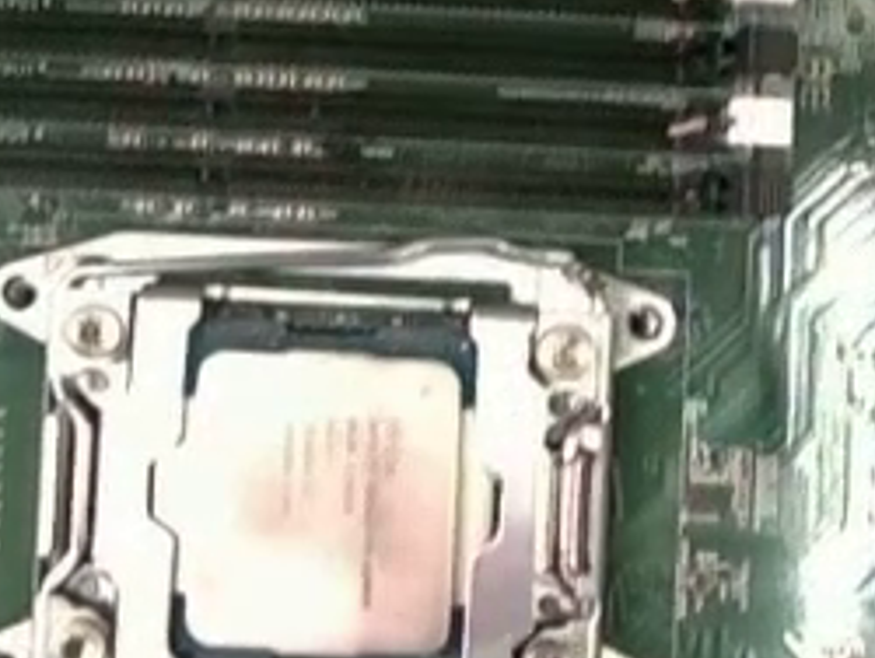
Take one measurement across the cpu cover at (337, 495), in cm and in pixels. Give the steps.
True size: about 8.1 cm
Opposite edges: (53, 486), (606, 504)
Apparent size = sqrt((606 - 53)^2 + (504 - 486)^2) = 553 px
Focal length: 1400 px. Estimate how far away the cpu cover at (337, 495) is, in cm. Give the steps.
Distance = focal length * true size / apparent size = 1400 * 8.1 / 553 = 20.5 cm
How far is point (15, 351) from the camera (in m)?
0.21
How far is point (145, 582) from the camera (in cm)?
20.1
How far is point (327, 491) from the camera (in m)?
0.20
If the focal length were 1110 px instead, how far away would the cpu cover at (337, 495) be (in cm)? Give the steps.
Distance = focal length * true size / apparent size = 1110 * 8.1 / 553 = 16.3 cm
